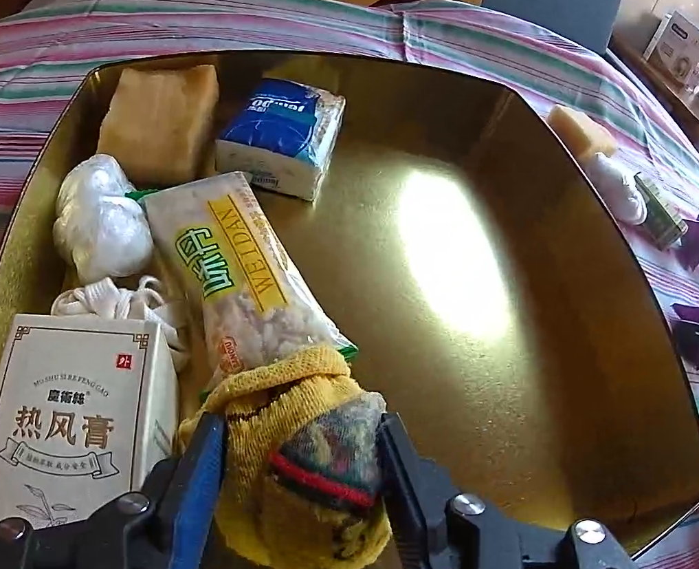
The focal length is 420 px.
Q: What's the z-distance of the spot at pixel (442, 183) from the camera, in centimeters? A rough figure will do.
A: Around 25 centimeters.
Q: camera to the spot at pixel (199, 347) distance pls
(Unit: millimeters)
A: Roughly 141 millimeters.
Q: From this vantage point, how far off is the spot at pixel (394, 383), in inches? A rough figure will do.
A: It's 7 inches away.
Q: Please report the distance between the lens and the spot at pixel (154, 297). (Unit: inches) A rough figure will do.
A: 6 inches or so.
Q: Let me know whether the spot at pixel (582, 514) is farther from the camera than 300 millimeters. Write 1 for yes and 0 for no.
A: 0
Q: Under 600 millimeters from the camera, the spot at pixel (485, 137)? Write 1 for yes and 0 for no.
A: 1
